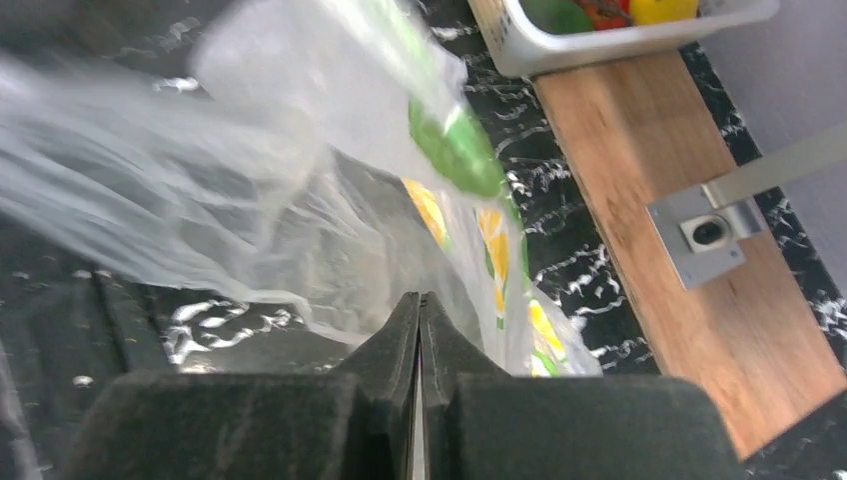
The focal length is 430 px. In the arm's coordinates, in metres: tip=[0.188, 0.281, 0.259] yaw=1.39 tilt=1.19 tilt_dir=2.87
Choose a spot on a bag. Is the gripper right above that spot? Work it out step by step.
Bag: pixel (237, 194)
Going straight down, the gripper lands at: (357, 347)
Gap right in the picture ≈ -0.104 m
Gap up in the picture ≈ 0.119 m
Picture right, in the arm's axes = (cos(yaw), sin(yaw)) = (cos(1.39), sin(1.39)) = (0.180, 0.984)
Picture up, in the arm's axes = (-sin(yaw), cos(yaw)) = (-0.984, 0.180)
Move = gap right × picture right + gap up × picture up = -0.104 × (0.180, 0.984) + 0.119 × (-0.984, 0.180) = (-0.136, -0.081) m
New position = tip + move = (0.188, 0.281) + (-0.136, -0.081) = (0.052, 0.200) m
Distance to move = √((-0.136)² + (-0.081)²) = 0.158 m
Lined up (within 0.02 m)? 0.158 ≥ 0.02, so no
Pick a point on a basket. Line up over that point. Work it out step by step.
Basket: pixel (530, 52)
Going straight down, the gripper lands at: (357, 347)
Gap right in the picture ≈ 0.141 m
Gap up in the picture ≈ 0.259 m
Picture right, in the arm's axes = (cos(yaw), sin(yaw)) = (cos(1.39), sin(1.39)) = (0.180, 0.984)
Picture up, in the arm's axes = (-sin(yaw), cos(yaw)) = (-0.984, 0.180)
Move = gap right × picture right + gap up × picture up = 0.141 × (0.180, 0.984) + 0.259 × (-0.984, 0.180) = (-0.229, 0.185) m
New position = tip + move = (0.188, 0.281) + (-0.229, 0.185) = (-0.041, 0.466) m
Distance to move = √((-0.229)² + 0.185²) = 0.294 m
Lined up to begin with (within 0.02 m)? 0.294 ≥ 0.02, so no
